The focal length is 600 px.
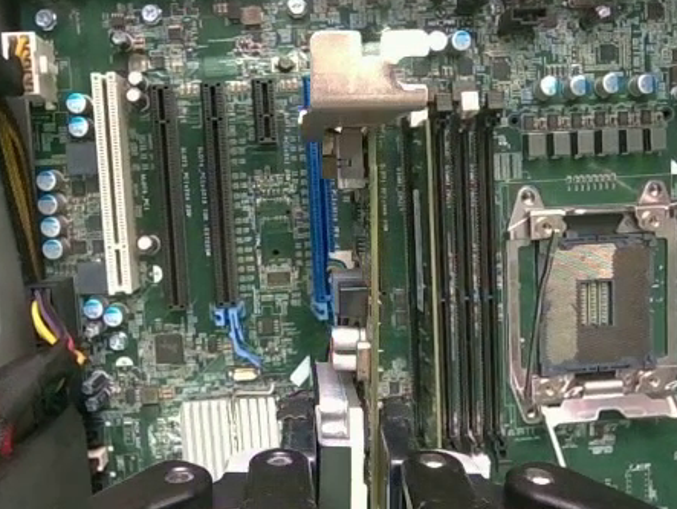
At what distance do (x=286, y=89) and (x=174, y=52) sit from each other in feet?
0.15

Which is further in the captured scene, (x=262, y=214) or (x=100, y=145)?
(x=262, y=214)

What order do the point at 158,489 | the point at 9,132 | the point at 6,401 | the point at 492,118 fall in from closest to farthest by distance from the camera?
1. the point at 158,489
2. the point at 6,401
3. the point at 9,132
4. the point at 492,118

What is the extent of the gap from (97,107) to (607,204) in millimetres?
212

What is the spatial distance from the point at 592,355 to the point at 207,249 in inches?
6.72

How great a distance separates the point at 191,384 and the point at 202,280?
4.5 centimetres

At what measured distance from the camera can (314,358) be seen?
0.26 metres

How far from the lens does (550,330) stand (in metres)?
0.26

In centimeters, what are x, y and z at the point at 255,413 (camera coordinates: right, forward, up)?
(-3.5, 25.0, -6.6)

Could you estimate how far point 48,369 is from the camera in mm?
187

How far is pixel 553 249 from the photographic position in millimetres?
258

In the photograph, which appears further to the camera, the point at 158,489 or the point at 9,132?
the point at 9,132

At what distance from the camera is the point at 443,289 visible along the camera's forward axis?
254 mm

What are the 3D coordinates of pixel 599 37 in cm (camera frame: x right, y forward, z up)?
(11.0, 25.4, 9.1)

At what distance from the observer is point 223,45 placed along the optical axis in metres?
0.24

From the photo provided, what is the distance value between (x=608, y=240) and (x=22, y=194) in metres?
0.24

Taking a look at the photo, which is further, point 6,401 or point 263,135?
point 263,135

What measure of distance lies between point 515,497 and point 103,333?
0.631 ft

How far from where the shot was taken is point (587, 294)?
0.865 feet

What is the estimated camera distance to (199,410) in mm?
248

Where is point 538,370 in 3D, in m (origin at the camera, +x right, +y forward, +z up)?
(0.086, 0.264, -0.050)

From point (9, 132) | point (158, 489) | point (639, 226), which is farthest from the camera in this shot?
point (639, 226)

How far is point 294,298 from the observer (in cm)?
25.2
